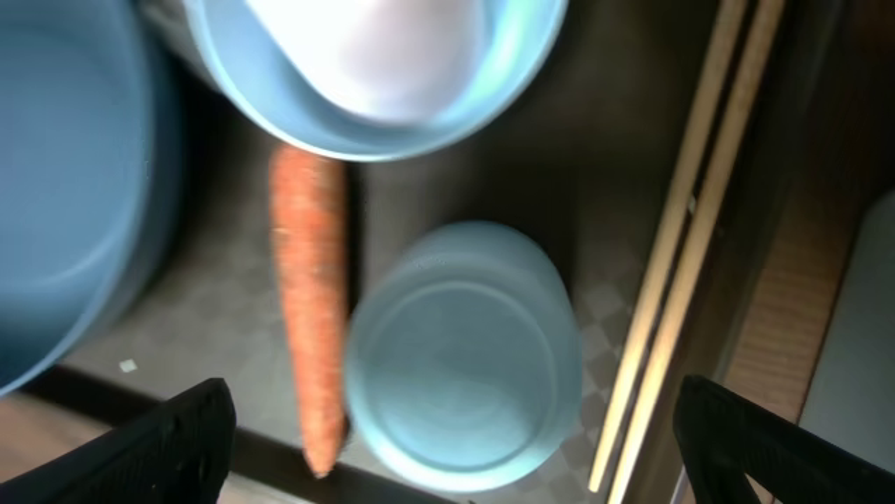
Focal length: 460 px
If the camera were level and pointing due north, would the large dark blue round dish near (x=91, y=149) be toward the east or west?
West.
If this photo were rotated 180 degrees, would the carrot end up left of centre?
No.
